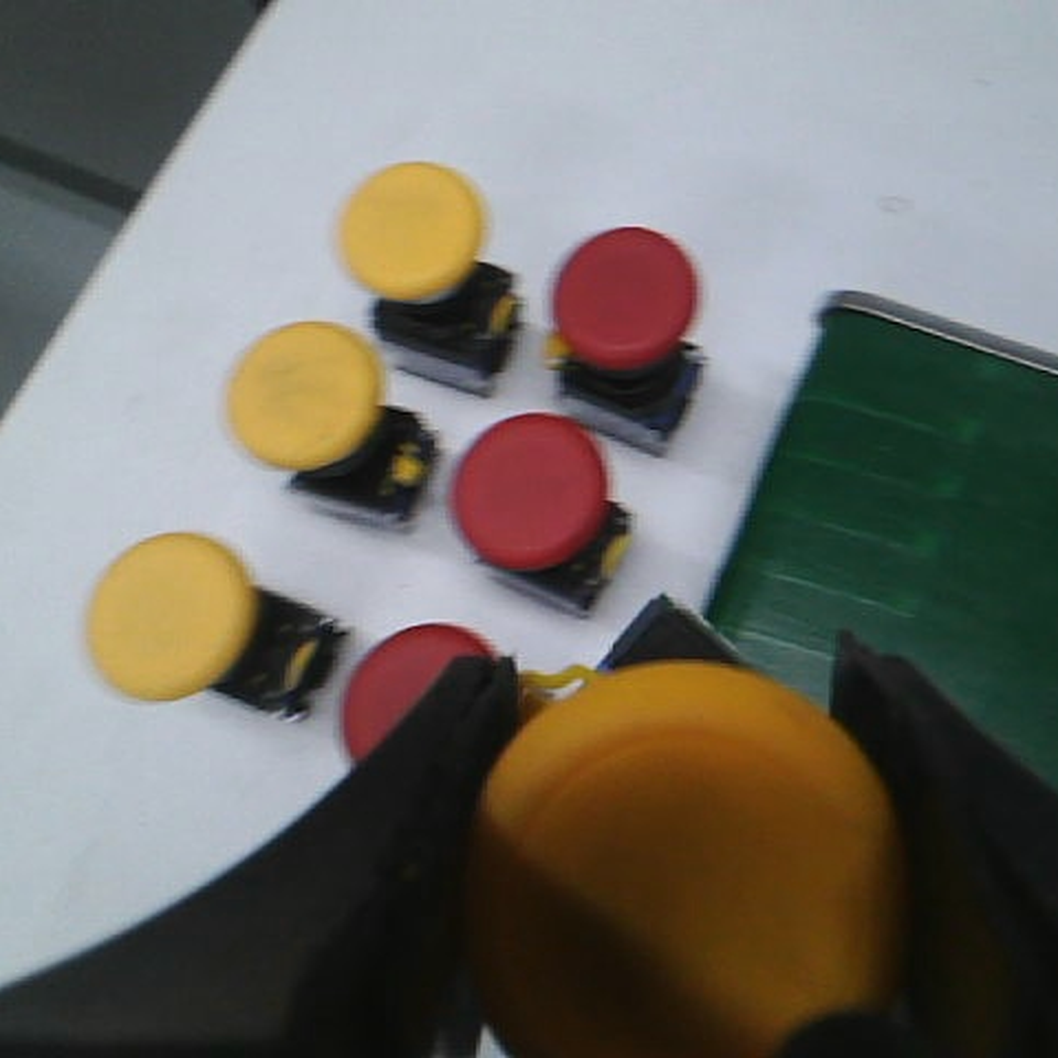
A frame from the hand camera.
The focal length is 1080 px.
To shift a digital zoom from framing the yellow button near (175, 600) to framing the red button near (627, 287), which horizontal direction must the view pan in the image, right or left? Answer in JSON.
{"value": "right"}
To stack the red button near (627, 287) on top of the yellow button near (175, 600), which way across the picture must the red button near (627, 287) be moved, left or right? Answer in JSON.
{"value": "left"}
